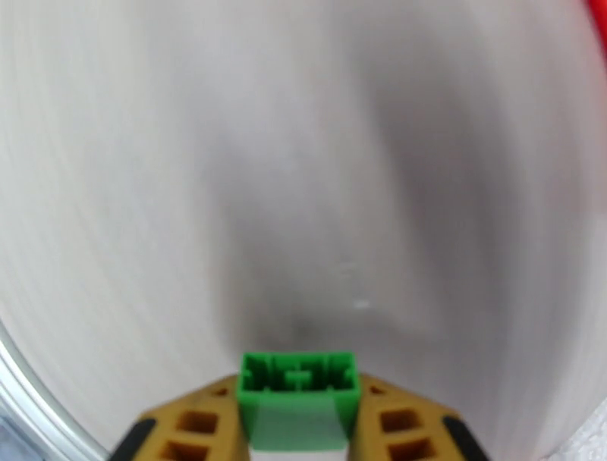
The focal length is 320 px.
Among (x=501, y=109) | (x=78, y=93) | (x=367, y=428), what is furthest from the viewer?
(x=501, y=109)

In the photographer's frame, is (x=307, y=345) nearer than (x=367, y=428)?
No

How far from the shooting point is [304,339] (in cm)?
11.7

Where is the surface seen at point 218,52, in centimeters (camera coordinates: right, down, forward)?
(-2.6, -5.7, 8.6)

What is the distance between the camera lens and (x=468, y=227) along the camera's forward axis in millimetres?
113

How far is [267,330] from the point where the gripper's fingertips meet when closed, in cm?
3.1

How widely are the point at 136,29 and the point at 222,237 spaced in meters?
0.081

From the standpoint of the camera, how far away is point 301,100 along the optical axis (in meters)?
0.094

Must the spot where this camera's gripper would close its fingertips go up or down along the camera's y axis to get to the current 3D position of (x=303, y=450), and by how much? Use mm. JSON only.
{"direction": "down", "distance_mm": 22}

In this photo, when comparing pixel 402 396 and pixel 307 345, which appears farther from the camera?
pixel 307 345

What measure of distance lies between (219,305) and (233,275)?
13 mm

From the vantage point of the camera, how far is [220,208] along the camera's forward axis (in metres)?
0.100

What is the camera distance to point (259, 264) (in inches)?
4.19

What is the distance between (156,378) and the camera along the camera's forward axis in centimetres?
11.5

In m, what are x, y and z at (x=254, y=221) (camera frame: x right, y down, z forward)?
(-0.015, -0.004, 0.102)

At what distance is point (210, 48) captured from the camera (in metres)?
0.085

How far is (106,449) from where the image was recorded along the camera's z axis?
5.05 inches

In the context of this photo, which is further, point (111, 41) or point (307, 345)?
point (307, 345)

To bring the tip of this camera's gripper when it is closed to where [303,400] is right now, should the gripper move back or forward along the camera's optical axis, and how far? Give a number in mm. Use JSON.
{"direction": "back", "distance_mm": 19}

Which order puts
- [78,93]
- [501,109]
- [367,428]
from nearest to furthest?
[367,428]
[78,93]
[501,109]

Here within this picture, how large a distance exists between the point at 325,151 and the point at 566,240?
5.74 inches

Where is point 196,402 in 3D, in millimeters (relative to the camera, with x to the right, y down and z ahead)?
(-27, 44, 70)

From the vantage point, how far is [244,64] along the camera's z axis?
0.290 ft

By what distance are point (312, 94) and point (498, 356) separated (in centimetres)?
16.2

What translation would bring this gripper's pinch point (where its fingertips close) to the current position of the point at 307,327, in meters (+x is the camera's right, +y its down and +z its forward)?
(0.000, -0.014, 0.026)

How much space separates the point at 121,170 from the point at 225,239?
0.142ft
